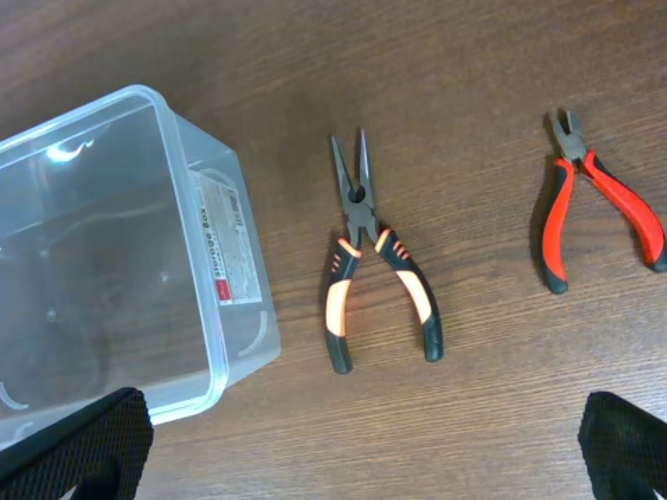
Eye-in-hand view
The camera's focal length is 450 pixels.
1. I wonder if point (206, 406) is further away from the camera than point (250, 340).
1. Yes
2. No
2. No
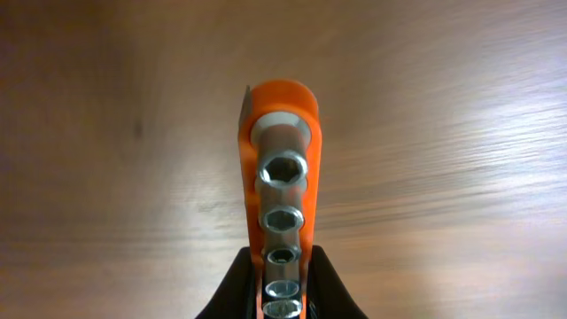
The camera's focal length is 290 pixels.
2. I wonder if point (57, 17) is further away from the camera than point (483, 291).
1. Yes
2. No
2. No
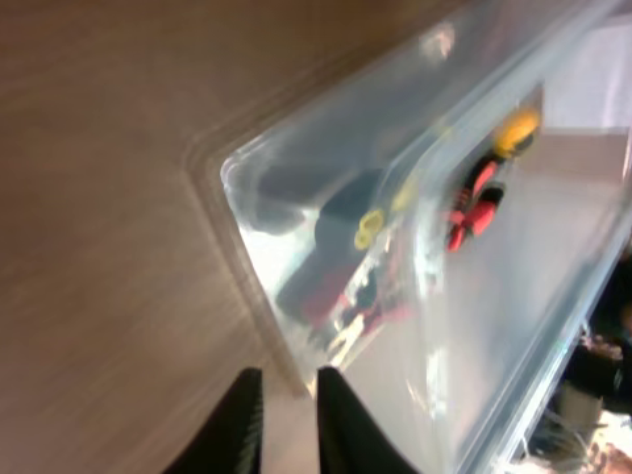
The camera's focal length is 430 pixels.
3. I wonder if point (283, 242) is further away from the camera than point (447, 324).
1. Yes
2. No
2. No
